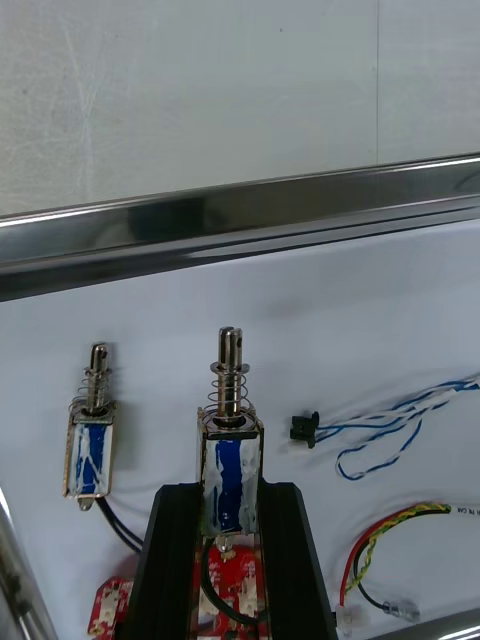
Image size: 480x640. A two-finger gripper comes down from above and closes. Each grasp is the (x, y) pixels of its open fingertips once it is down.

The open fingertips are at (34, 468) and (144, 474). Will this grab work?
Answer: Yes

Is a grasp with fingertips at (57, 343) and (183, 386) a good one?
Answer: No

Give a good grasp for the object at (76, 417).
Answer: [[36, 424], [150, 430]]

